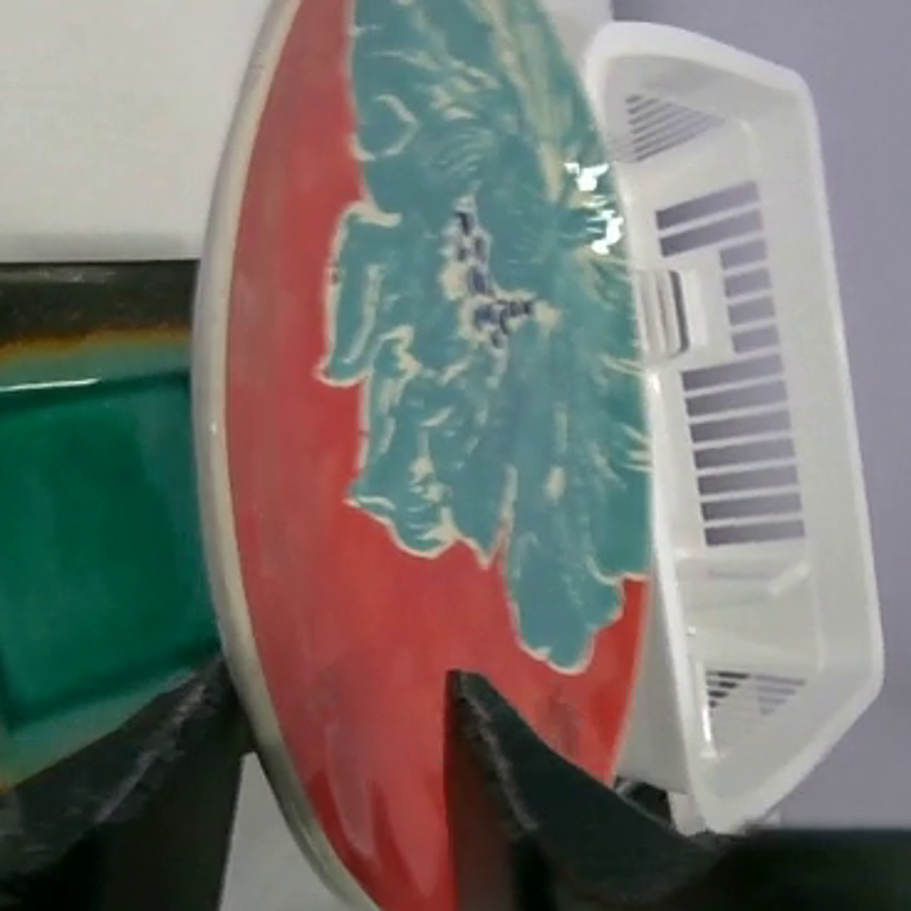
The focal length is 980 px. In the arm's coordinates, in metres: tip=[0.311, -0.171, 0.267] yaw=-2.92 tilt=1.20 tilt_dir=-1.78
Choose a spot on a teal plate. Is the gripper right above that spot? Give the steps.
Teal plate: at (1, 407)
Spot straight below the gripper: (310, 684)
Gap right in the image ≈ 0.049 m (measured parallel to the ground, though from here the point appears left of the landing spot)
Gap up in the image ≈ 0.103 m
Image right, in the arm's axes = (cos(yaw), sin(yaw)) = (cos(-2.92), sin(-2.92)) = (-0.976, -0.220)
Image up, in the arm's axes = (-sin(yaw), cos(yaw)) = (0.220, -0.976)
Move = gap right × image right + gap up × image up = 0.049 × (-0.976, -0.220) + 0.103 × (0.220, -0.976) = (-0.025, -0.111) m
Goal = tip + move = (0.311, -0.171) + (-0.025, -0.111) = (0.286, -0.282) m
Distance to move = √((-0.025)² + (-0.111)²) = 0.114 m
Lined up (within 0.02 m)? 0.114 ≥ 0.02, so no
